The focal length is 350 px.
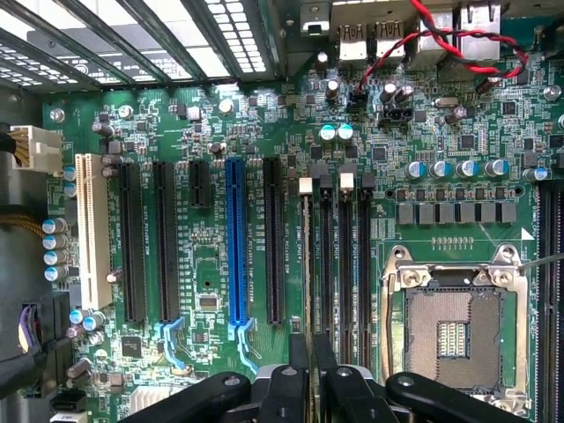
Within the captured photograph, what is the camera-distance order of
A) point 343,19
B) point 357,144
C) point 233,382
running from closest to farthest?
point 233,382 < point 343,19 < point 357,144

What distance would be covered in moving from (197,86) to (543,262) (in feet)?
0.651

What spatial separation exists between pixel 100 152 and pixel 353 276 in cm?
16.1

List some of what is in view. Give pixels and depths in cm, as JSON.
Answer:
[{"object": "ram", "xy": [306, 263], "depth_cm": 19.0}, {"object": "open CPU socket", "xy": [454, 330], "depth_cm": 18.6}]

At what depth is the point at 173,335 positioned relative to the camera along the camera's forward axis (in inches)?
7.63

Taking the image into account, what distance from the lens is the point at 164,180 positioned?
19.3 centimetres

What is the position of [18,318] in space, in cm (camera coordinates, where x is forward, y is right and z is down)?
(19.1, -14.6, 5.7)

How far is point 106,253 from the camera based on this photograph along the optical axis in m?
0.197

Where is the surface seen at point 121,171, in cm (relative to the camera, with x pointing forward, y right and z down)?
(19.2, -8.9, -2.5)

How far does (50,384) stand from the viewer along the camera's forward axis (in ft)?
0.623

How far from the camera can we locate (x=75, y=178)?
0.645 ft

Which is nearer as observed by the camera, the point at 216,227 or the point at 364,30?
the point at 364,30

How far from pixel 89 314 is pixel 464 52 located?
0.241 metres

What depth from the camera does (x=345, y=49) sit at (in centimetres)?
17.1

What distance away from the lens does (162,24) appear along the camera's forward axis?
0.130 meters

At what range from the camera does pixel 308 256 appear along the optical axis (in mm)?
190

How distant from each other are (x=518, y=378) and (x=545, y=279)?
5.5cm

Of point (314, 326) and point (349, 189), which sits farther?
point (314, 326)
